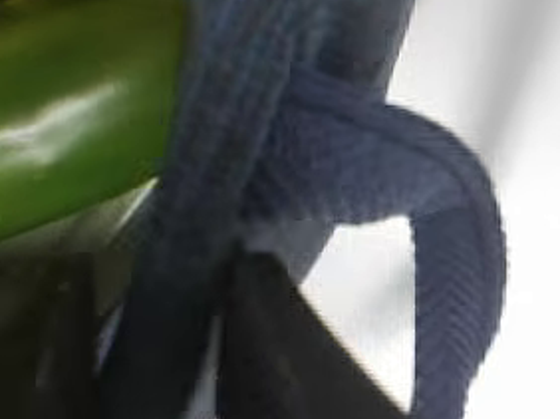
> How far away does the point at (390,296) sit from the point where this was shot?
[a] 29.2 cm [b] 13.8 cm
[a]
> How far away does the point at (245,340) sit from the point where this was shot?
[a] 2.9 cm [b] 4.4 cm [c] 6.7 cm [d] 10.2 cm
[d]
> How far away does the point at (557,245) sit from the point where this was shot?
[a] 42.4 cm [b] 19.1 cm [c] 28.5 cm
[c]
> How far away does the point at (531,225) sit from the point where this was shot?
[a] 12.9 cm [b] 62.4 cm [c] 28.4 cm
[c]
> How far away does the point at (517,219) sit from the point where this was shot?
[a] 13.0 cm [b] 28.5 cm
[b]
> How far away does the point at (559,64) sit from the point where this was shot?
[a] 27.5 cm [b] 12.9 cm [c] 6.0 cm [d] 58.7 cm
[a]
